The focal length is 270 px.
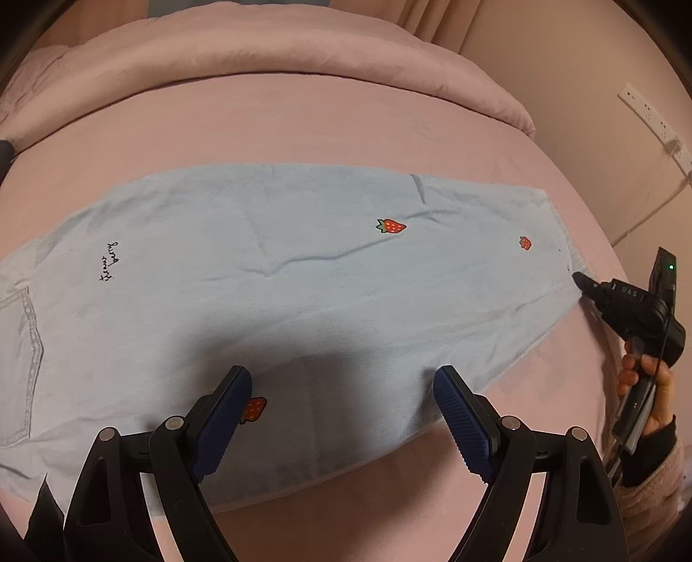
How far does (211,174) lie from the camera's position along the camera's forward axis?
14.5 centimetres

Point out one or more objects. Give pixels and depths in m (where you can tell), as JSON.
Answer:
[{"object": "rolled pink blanket", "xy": [268, 52]}, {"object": "pink bed cover", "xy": [303, 126], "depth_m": 0.214}, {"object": "back pocket", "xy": [24, 342]}, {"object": "white power strip", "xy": [653, 121]}]

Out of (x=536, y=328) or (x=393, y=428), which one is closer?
(x=393, y=428)

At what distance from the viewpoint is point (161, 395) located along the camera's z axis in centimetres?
8.7

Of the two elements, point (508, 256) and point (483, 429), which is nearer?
point (483, 429)

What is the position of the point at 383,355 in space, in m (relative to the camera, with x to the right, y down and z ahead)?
(0.019, 0.030, 0.120)

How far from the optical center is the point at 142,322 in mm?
97

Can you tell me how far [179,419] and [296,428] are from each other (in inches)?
1.91

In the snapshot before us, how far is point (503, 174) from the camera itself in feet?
0.853

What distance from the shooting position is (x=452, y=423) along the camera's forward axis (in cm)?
8.8

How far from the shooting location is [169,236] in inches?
4.74

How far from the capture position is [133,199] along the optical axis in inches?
4.76

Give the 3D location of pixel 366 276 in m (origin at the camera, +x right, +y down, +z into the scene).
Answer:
(0.012, -0.007, 0.137)

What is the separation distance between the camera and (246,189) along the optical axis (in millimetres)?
148

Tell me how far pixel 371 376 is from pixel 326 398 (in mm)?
23

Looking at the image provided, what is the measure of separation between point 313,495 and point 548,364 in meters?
0.173

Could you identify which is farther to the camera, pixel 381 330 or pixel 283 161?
pixel 283 161

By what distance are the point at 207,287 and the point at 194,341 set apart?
27mm
